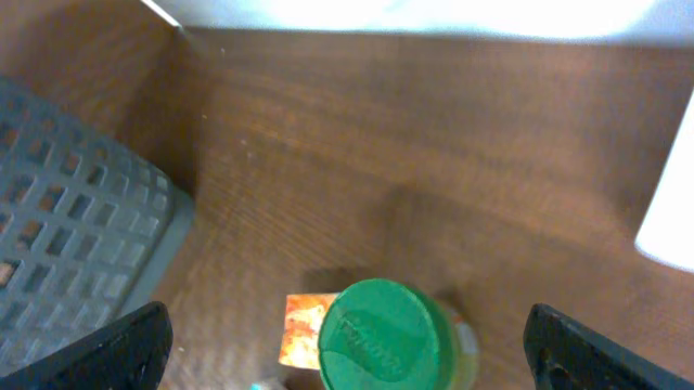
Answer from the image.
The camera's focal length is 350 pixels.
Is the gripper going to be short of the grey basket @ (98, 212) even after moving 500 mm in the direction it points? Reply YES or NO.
NO.
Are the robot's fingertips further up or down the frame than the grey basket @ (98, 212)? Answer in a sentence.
The robot's fingertips are further down in the frame.
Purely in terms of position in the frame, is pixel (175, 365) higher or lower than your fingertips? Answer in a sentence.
In the frame, pixel (175, 365) appears lower than the fingertips.
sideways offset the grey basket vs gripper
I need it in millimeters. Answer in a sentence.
The lateral move that lines the hand up with the grey basket is 235 mm left.
